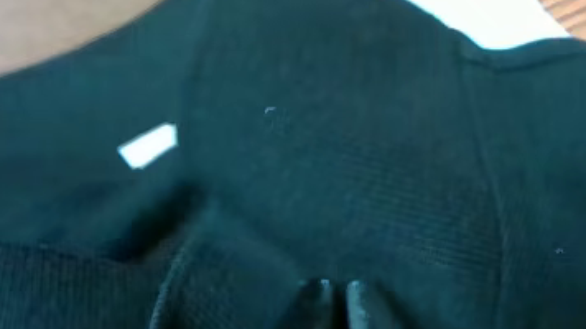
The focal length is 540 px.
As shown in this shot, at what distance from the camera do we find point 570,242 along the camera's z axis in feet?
0.587

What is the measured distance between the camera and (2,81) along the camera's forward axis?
0.796ft

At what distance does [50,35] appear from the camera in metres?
0.233

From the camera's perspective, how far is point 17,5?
0.711 ft
